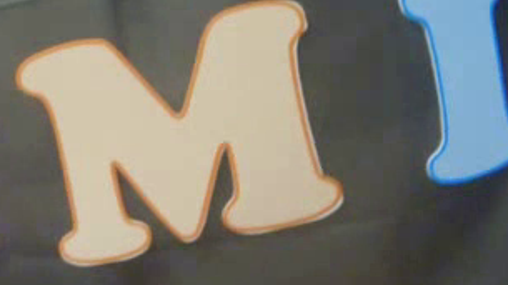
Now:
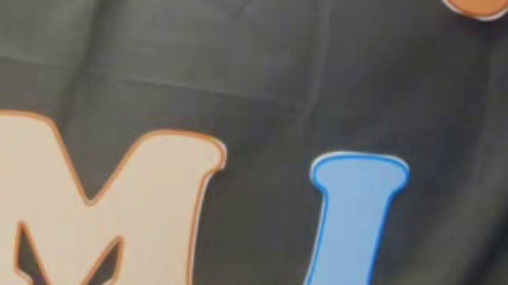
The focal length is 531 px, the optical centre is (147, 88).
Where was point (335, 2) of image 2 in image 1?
out of view
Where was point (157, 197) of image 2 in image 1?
[248, 84]
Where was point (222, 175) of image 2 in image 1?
[308, 38]
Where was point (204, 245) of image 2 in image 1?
[319, 124]
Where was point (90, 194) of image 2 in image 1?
[175, 105]
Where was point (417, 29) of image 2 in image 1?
out of view
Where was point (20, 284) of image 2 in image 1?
[137, 234]
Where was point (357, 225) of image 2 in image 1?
[471, 51]
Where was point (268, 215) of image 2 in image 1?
[374, 69]
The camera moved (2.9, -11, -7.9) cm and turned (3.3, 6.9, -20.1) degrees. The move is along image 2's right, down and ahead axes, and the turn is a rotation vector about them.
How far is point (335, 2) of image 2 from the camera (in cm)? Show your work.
In image 1: out of view, so can't triangulate
Depth: about 79.3 cm
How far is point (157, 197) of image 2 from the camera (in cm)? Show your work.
In image 1: (248, 84)
Lens distortion: too large to triangulate
Depth: about 75.7 cm
